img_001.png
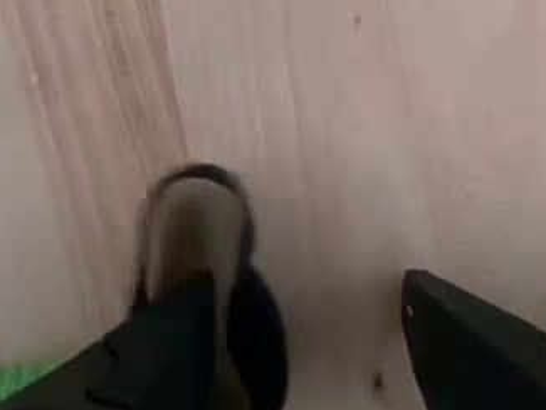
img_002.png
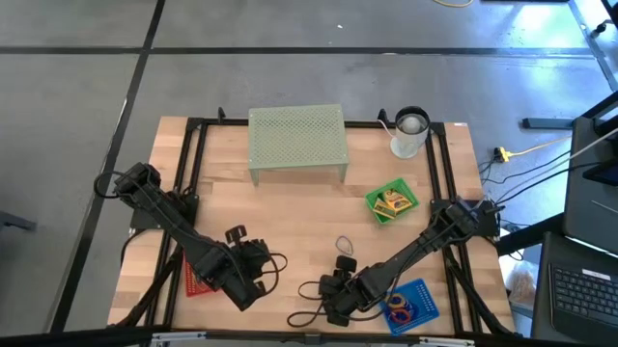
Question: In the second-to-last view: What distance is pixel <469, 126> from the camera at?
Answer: 108 millimeters

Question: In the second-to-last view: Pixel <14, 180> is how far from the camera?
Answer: 109 millimeters

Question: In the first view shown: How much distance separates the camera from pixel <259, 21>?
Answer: 109 millimeters

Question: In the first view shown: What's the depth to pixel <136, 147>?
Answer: 109 millimeters

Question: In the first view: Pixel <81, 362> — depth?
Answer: 67 millimeters

